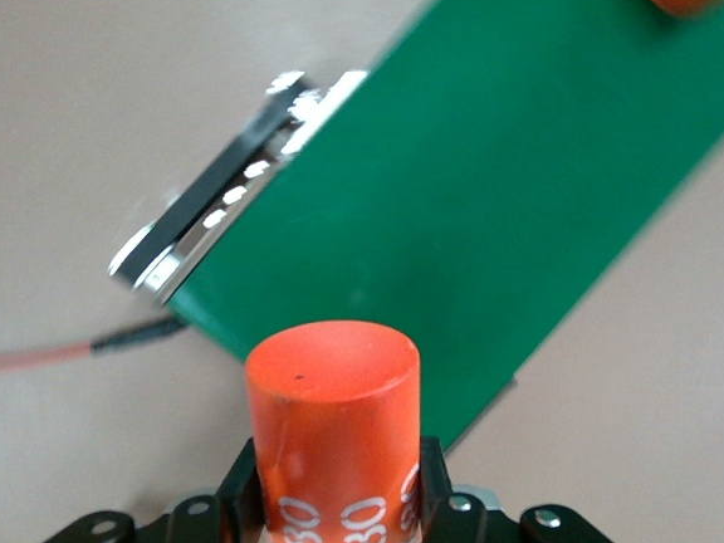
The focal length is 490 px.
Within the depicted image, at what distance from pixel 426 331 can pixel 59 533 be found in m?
0.16

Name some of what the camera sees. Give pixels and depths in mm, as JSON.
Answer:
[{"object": "orange cylinder", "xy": [333, 435], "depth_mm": 112}, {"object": "long dark-green conveyor belt", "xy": [521, 185], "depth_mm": 223}]

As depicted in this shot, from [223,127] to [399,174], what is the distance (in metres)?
0.11

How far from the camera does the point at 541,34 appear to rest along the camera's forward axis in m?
0.21

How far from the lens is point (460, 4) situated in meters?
0.21

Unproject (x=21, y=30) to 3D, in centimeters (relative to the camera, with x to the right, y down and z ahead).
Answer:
(-16.9, -12.0, 24.7)

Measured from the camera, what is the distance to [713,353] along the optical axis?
0.34 m

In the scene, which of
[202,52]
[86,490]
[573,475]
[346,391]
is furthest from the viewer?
[573,475]

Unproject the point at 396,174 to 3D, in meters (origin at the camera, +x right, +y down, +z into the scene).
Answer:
(0.015, -0.043, 0.215)

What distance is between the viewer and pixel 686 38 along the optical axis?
218 millimetres

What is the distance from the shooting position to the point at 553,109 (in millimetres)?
218

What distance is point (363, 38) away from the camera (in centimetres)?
27.0

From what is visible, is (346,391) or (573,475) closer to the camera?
(346,391)

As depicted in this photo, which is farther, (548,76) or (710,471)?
(710,471)

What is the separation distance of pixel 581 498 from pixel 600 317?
0.14 metres

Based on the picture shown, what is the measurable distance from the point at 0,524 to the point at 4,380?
92 mm

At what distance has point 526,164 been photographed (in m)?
0.22

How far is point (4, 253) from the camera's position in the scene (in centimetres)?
26.4
